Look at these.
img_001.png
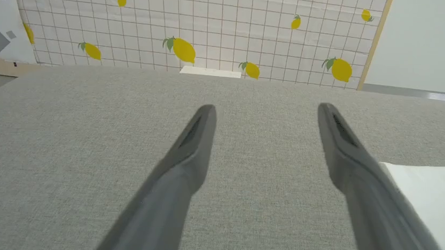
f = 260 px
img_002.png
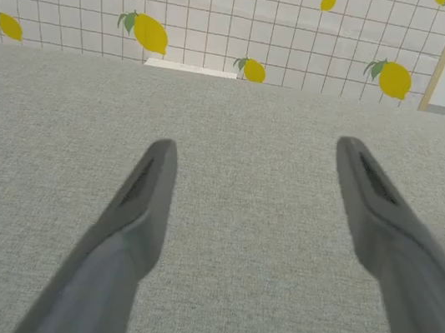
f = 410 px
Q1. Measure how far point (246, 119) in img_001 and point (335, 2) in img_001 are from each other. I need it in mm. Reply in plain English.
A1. Best guess: 679 mm.

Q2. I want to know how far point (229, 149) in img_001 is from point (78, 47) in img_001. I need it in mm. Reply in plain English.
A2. 954 mm or so.

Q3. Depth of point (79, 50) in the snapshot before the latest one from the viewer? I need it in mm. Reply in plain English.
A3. Around 1032 mm.

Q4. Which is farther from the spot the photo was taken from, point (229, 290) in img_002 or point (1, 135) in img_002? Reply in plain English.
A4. Probably point (1, 135) in img_002.

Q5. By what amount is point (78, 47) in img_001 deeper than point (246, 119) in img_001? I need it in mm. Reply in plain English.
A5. About 665 mm further away.

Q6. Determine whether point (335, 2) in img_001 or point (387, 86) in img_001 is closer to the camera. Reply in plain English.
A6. It's point (335, 2) in img_001.

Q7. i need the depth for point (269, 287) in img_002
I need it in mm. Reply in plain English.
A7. Point (269, 287) in img_002 sits about 245 mm away.

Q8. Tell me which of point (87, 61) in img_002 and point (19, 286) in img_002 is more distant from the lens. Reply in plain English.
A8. That's point (87, 61) in img_002.

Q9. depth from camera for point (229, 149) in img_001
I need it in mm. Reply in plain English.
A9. I'd estimate 310 mm.

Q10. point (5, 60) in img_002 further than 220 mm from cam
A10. Yes.

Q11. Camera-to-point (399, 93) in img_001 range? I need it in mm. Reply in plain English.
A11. The camera is 1114 mm from point (399, 93) in img_001.

